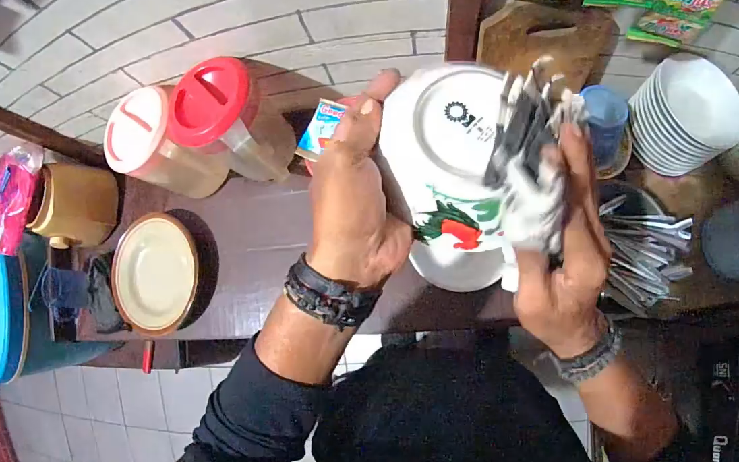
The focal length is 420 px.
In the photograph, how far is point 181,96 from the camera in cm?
49.7

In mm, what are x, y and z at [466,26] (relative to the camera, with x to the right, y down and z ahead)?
(103, -247, 441)

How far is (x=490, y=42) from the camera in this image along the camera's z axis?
17.29 inches

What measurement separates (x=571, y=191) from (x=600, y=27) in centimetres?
31.2

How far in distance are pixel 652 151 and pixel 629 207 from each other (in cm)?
10.1

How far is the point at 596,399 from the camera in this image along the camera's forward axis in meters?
0.304

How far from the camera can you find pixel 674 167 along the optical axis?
0.507 m

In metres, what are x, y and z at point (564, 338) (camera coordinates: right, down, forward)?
(0.151, 0.083, 0.291)

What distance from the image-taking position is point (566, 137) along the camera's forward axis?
25.2cm

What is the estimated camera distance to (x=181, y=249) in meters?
0.680

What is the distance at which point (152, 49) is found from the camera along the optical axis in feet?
1.517

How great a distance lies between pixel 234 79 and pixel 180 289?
0.374 metres

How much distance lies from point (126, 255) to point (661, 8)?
0.877 metres

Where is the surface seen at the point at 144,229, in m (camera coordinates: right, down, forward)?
(-0.423, -0.015, 0.691)

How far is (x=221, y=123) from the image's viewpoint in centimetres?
49.9

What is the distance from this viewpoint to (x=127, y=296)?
0.675 metres

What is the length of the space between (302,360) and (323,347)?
1.9cm

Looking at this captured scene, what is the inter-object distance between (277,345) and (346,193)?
120mm
